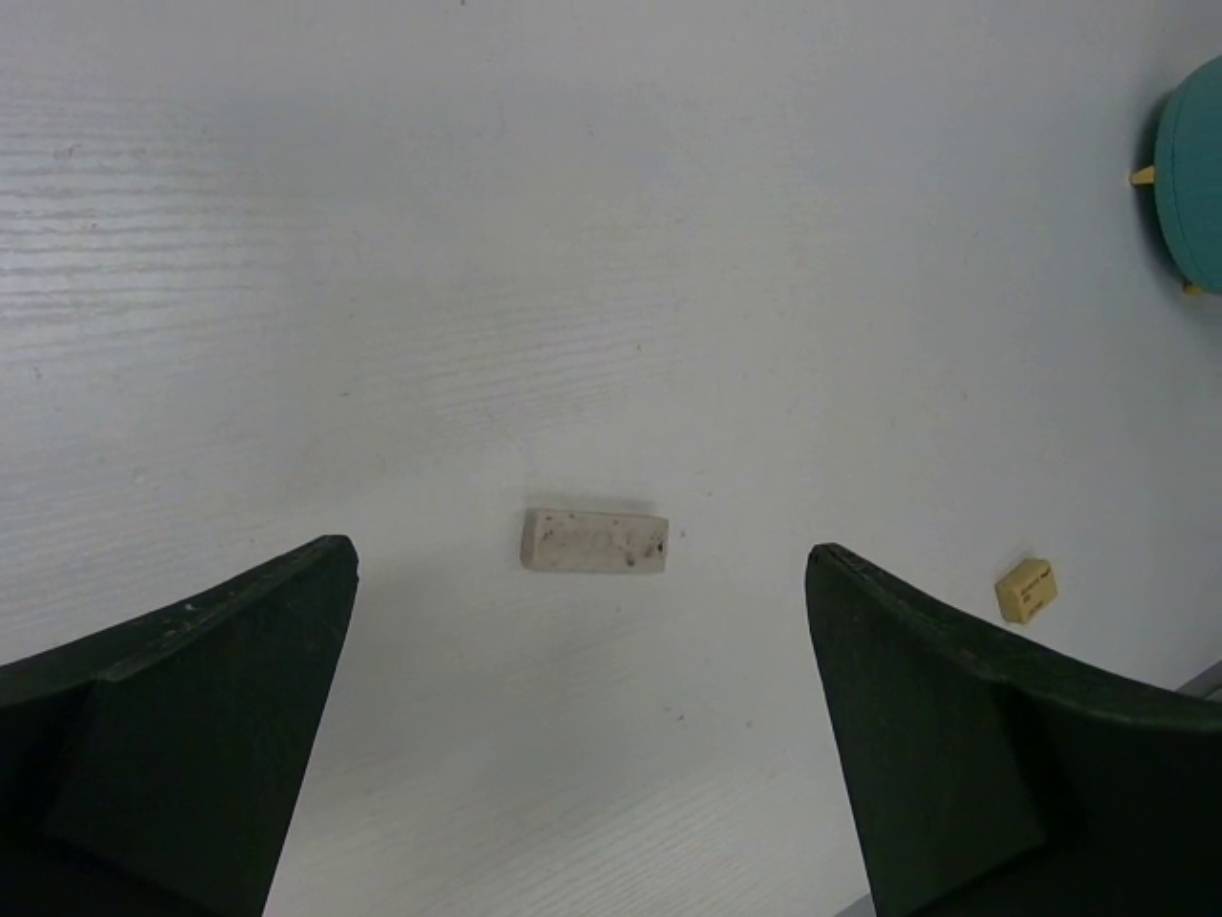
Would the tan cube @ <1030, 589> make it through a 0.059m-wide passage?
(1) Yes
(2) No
1
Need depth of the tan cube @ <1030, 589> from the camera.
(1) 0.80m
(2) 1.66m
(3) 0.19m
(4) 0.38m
4
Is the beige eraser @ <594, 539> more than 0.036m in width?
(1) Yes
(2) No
2
